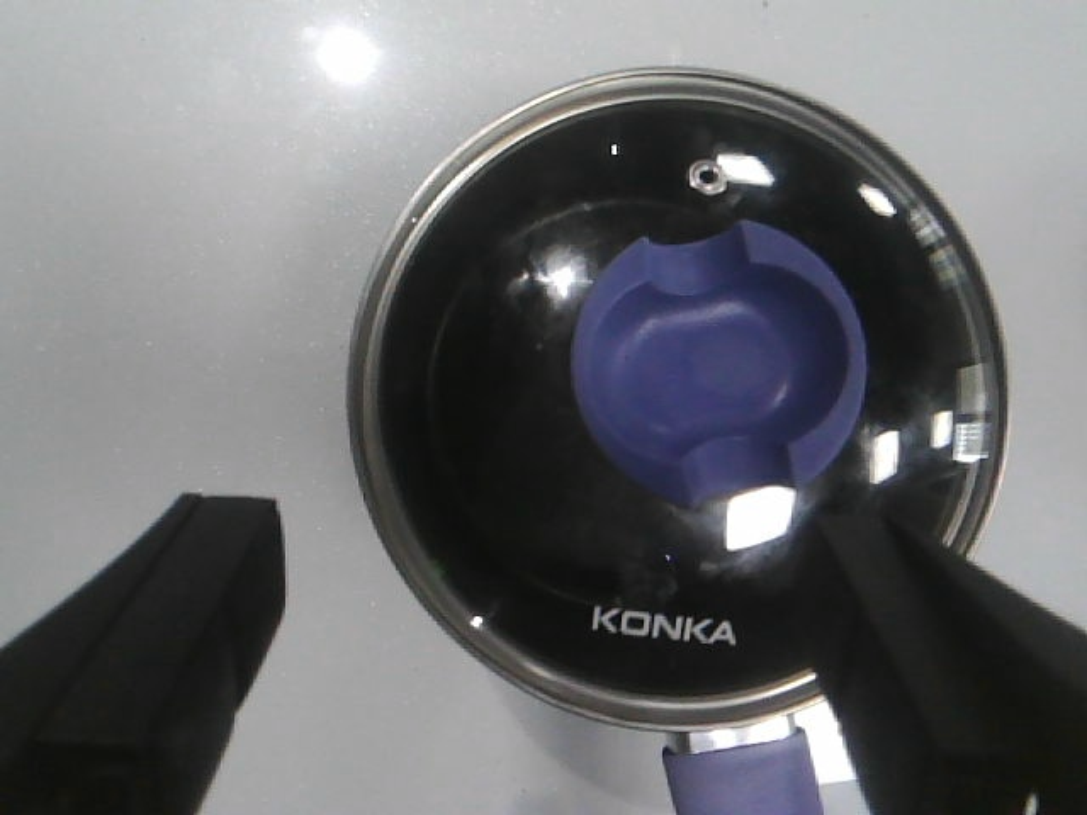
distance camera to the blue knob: 174 mm
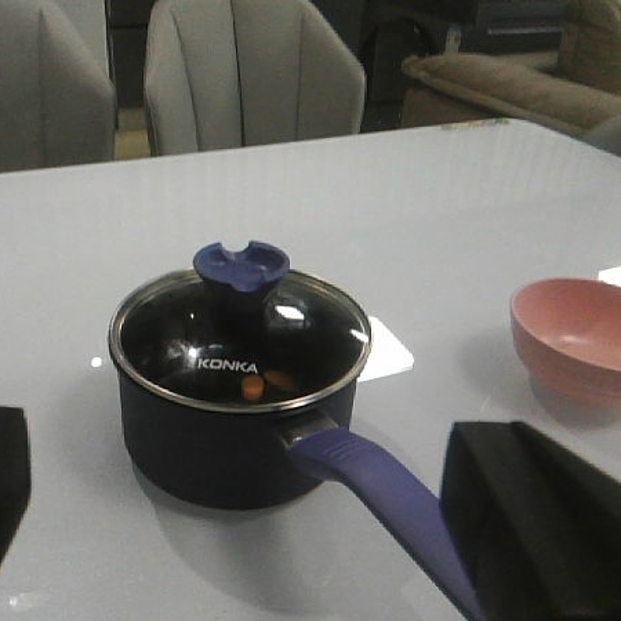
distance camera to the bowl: 557 mm
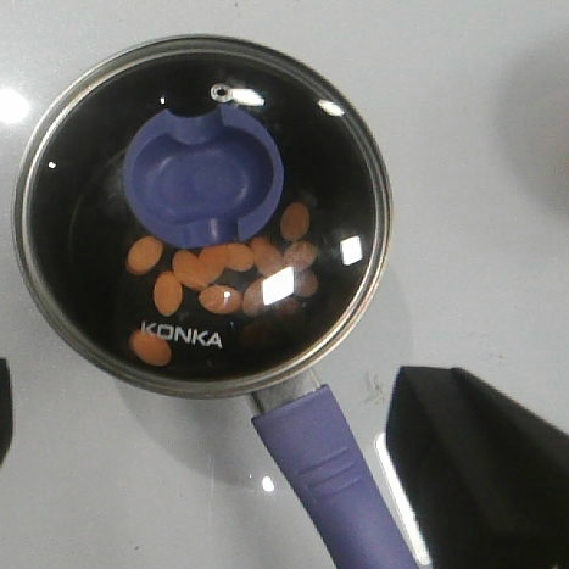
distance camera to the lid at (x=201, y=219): 223 mm
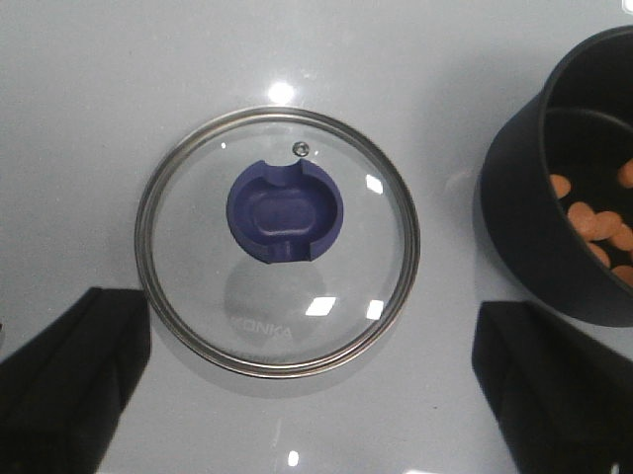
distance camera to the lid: 254 mm
